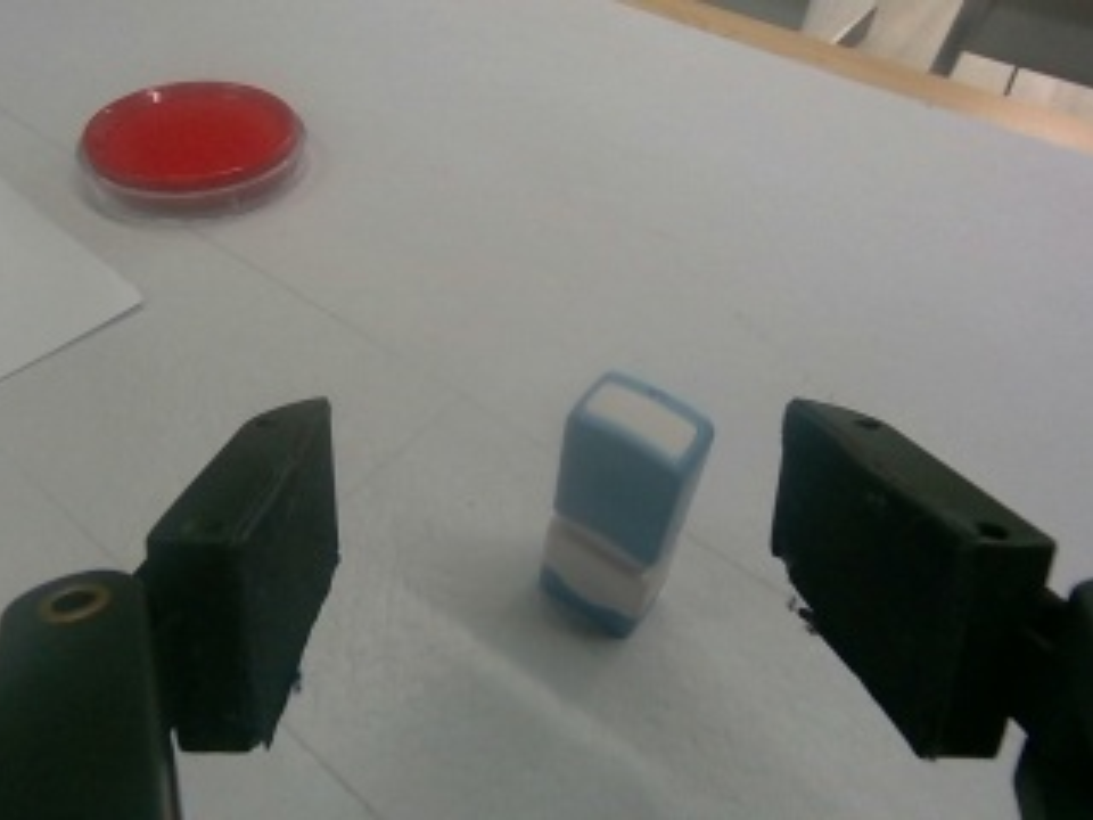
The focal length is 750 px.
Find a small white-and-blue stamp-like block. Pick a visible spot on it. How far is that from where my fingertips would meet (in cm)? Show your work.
Where the fingertips would meet: at (549, 452), depth ≈ 11.2 cm
Small white-and-blue stamp-like block: at (633, 435), depth ≈ 12.6 cm
Forward = object depth − fingertip depth = 12.6 − 11.2 = 1.4 cm
Right of the fingertips ≈ 1.5 cm
Down from the fingertips ≈ -0.2 cm
Total distance = √(forward² + right² + down²) = √(1.4² + 1.5² + (-0.2)²) = 2.1 cm
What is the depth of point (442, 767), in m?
0.144
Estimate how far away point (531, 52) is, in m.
0.369
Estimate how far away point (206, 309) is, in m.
0.228
